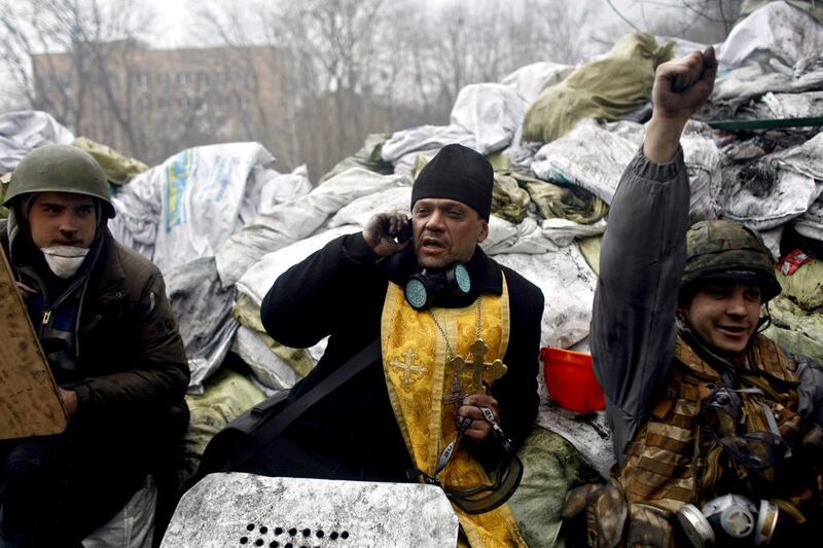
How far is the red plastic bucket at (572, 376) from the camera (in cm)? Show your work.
Edges: (572, 350), (572, 411)
Actual size ≈ 22.3 cm
Apparent size = 411 - 350 = 61 px
Focal length ≈ 630 px
Depth = focal length · actual size / apparent size = 630 · 22.3 / 61 = 230.3 cm
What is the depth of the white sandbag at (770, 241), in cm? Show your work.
Edges: (776, 227), (776, 262)
Actual size ≈ 15.8 cm
Apparent size = 262 - 227 = 35 px
Depth = focal length · actual size / apparent size = 630 · 15.8 / 35 = 284.4 cm
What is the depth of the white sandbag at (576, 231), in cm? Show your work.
Edges: (540, 228), (605, 228)
Actual size ≈ 30.7 cm
Apparent size = 605 - 540 = 65 px
Depth = focal length · actual size / apparent size = 630 · 30.7 / 65 = 297.6 cm
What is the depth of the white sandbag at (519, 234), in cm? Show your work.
Edges: (480, 245), (554, 243)
Actual size ≈ 33.8 cm
Apparent size = √((554 - 480)² + (245 - 243)²) = 74 px
Depth = focal length · actual size / apparent size = 630 · 33.8 / 74 = 287.8 cm
